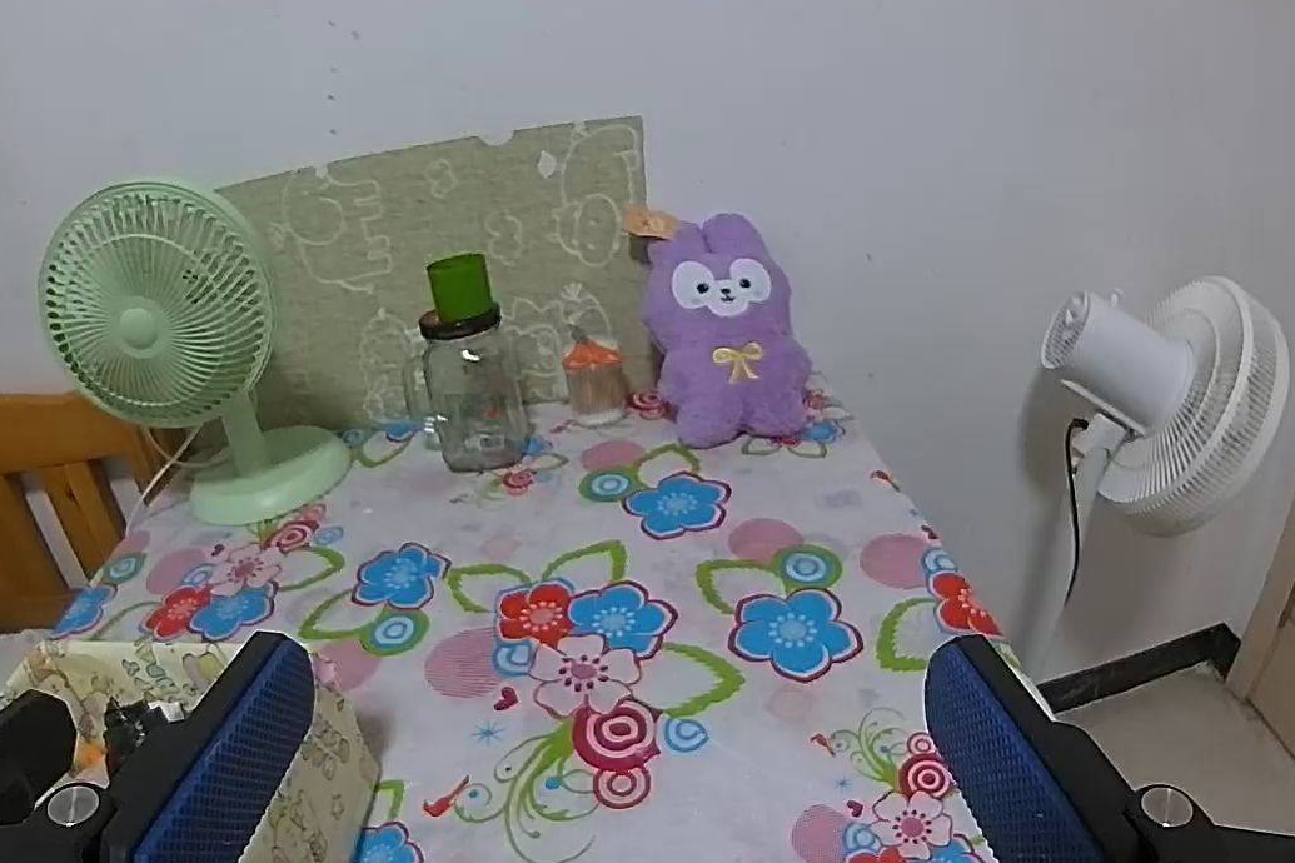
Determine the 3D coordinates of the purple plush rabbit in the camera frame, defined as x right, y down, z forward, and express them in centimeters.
(8.8, -11.1, 66.7)

